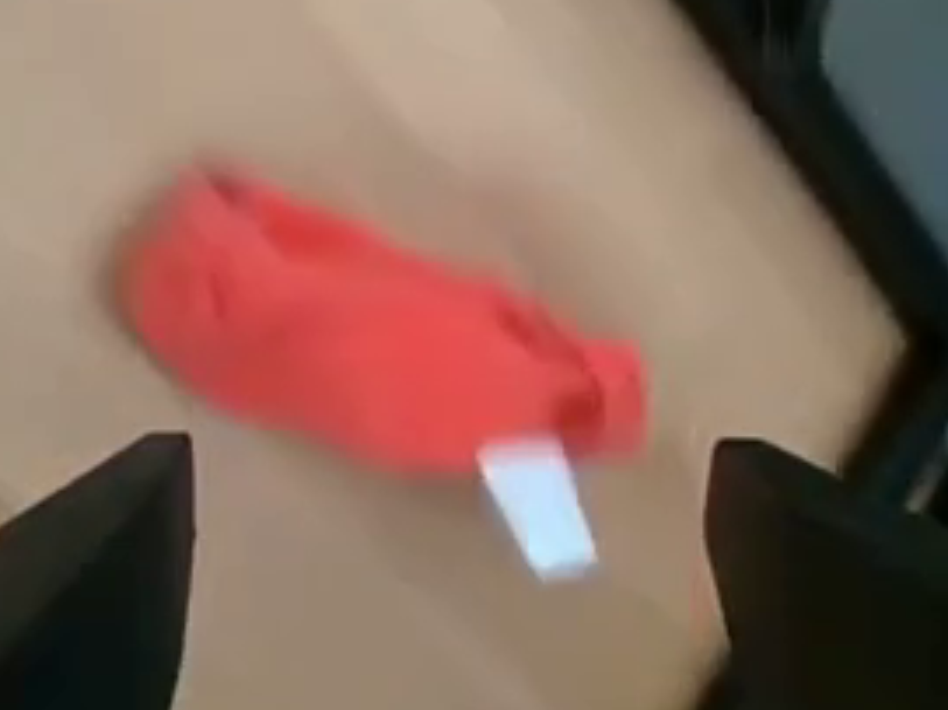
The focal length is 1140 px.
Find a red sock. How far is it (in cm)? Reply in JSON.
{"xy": [369, 361], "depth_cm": 29.5}
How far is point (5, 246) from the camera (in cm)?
28.5
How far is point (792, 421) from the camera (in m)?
0.425
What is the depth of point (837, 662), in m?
0.085
